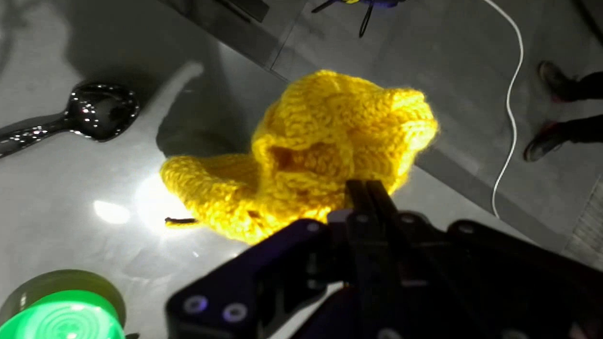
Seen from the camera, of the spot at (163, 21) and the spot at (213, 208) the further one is the spot at (163, 21).
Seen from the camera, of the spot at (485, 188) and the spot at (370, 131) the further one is the spot at (485, 188).
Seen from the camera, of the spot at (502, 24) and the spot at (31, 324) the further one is the spot at (502, 24).
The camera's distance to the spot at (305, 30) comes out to 140.3 cm.
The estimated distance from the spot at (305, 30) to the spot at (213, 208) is 136.2 cm.
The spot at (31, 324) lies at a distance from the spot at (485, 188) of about 200.7 cm.
